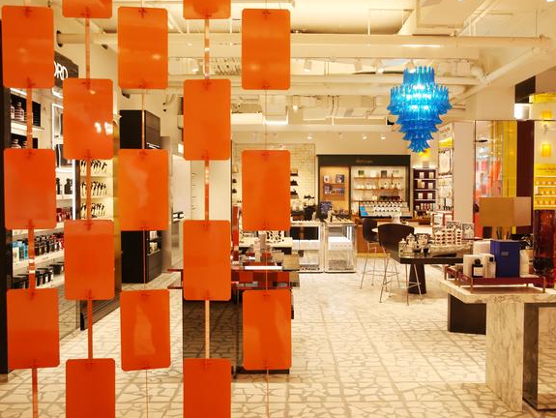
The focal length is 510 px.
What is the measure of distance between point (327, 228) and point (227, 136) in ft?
23.9

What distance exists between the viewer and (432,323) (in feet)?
19.3

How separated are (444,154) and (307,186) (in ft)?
18.9

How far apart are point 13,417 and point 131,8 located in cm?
279

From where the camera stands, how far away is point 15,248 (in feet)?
14.9

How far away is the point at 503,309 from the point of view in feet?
11.8

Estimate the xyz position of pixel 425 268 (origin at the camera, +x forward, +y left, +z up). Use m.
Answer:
(9.74, -2.78, -1.12)

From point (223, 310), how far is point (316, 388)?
0.97 metres

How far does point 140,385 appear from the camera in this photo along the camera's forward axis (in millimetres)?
3991

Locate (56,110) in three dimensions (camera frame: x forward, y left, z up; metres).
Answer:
(5.25, 2.29, 1.01)

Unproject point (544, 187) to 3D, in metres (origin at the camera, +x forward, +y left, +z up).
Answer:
(9.10, -4.67, 0.38)

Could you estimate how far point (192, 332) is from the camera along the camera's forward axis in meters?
4.17

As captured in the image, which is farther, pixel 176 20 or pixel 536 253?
pixel 176 20

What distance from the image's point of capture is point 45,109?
4.98 metres

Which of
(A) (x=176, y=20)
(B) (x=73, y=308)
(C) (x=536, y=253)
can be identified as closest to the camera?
(C) (x=536, y=253)

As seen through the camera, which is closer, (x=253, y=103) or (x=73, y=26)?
(x=73, y=26)

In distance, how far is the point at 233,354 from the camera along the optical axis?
4174 mm

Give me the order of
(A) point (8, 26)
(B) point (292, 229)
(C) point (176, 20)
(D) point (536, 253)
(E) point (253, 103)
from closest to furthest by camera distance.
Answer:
(A) point (8, 26), (D) point (536, 253), (C) point (176, 20), (B) point (292, 229), (E) point (253, 103)

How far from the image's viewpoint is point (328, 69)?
8.93 metres

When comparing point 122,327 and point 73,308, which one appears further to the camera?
point 73,308

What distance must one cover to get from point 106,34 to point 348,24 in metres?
3.57

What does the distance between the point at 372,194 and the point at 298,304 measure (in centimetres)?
908

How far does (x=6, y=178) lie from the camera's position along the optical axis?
2099 mm
